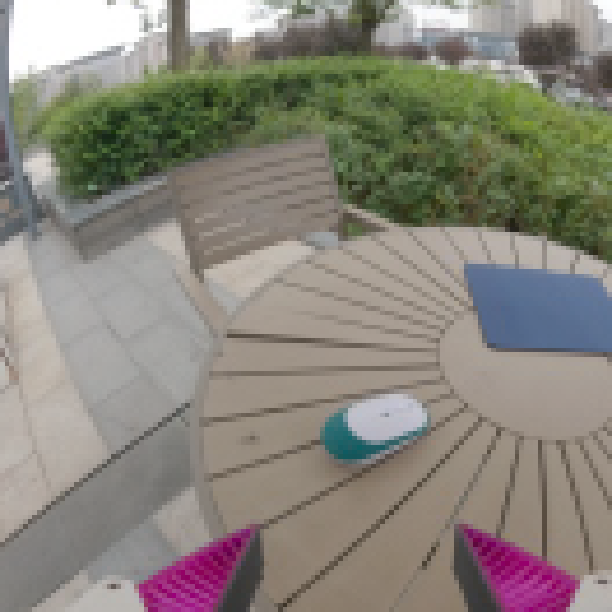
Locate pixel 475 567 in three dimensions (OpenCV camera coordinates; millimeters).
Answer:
(52, 82, 101)

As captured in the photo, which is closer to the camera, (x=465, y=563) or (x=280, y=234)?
(x=465, y=563)

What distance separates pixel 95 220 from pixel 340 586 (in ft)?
9.539

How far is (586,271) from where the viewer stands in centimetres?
60.2

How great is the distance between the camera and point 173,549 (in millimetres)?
980

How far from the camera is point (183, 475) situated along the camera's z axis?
1.197 m

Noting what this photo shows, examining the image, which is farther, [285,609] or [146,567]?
[146,567]

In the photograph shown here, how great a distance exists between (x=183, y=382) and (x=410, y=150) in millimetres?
1790

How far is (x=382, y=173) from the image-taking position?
2360mm

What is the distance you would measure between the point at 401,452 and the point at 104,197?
315.7cm

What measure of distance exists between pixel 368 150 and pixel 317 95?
960 millimetres

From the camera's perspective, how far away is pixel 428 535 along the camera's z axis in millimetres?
274

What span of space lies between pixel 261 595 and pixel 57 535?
1240 mm

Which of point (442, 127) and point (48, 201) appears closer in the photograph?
point (442, 127)

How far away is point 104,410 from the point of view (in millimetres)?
1458

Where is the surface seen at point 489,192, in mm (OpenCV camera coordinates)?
(872, -596, 1813)

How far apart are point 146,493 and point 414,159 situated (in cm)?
216.0

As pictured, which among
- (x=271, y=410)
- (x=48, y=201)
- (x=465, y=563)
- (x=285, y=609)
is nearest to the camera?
(x=465, y=563)

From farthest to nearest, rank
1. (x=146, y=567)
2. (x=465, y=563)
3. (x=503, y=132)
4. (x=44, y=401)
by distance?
(x=503, y=132) > (x=44, y=401) > (x=146, y=567) > (x=465, y=563)

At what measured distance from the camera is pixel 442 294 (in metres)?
0.559

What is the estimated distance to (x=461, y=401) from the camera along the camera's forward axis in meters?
0.392

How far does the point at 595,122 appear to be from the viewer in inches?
83.22

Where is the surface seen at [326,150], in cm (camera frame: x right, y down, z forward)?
(4.8, -46.2, 113.6)
